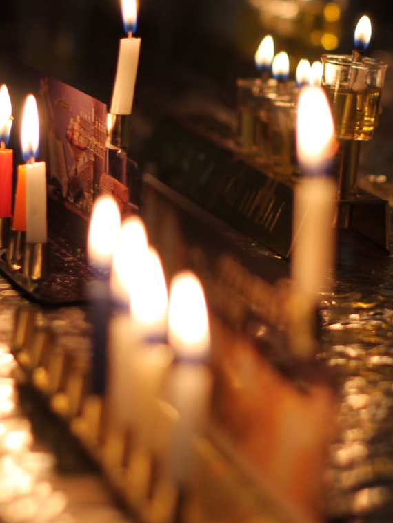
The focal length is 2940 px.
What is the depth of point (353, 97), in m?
1.228
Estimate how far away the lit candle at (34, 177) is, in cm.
118.8
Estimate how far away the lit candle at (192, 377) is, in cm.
105.5
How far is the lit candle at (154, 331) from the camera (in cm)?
107.2
